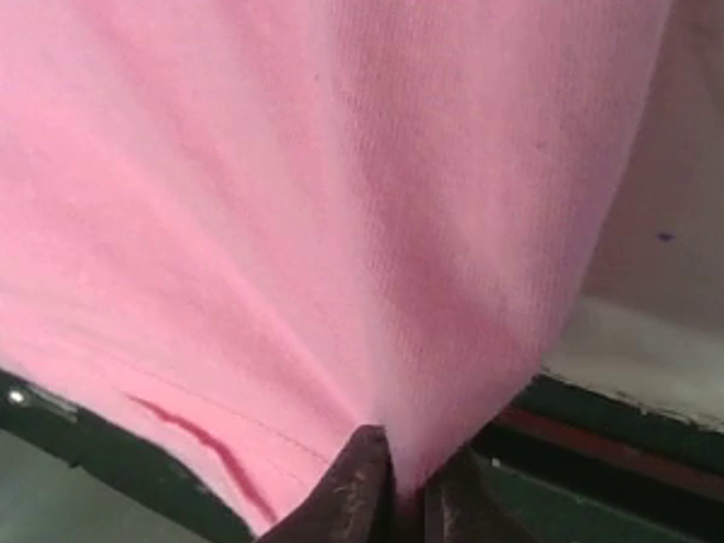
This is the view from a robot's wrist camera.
Need the closer of the spot at pixel (203, 389) and the fabric seen at (155, 49) to the camera. Answer in a sentence.
Answer: In the comparison between the spot at pixel (203, 389) and the fabric seen at (155, 49), the closer to the camera is the fabric seen at (155, 49).
Need the closer of the spot at pixel (368, 498) and the spot at pixel (577, 384) to the camera. Answer in a sentence.
Answer: In the comparison between the spot at pixel (368, 498) and the spot at pixel (577, 384), the closer to the camera is the spot at pixel (368, 498).
Need the closer of the spot at pixel (418, 312) and the spot at pixel (640, 512) to the camera. Answer in a sentence.
Answer: In the comparison between the spot at pixel (418, 312) and the spot at pixel (640, 512), the closer to the camera is the spot at pixel (418, 312).
Need the closer of the spot at pixel (689, 329) and the spot at pixel (247, 179) to the camera. Answer in a sentence.
Answer: In the comparison between the spot at pixel (689, 329) and the spot at pixel (247, 179), the closer to the camera is the spot at pixel (689, 329).
Calculate the distance from the spot at pixel (203, 389) to the fabric seen at (155, 49). Answer in a sentence.
Answer: distance from the spot at pixel (203, 389) to the fabric seen at (155, 49) is roughly 8.6 centimeters
How long would a straight line from the spot at pixel (689, 329) to the spot at pixel (577, 384) be? Answer in a sentence.
Answer: A straight line from the spot at pixel (689, 329) to the spot at pixel (577, 384) would be 3.3 centimeters long.
Any idea how far the spot at pixel (418, 312) is from the spot at pixel (640, 512)? Answer in a sentence.
Answer: The vector from the spot at pixel (418, 312) to the spot at pixel (640, 512) has a length of 8.3 centimeters.
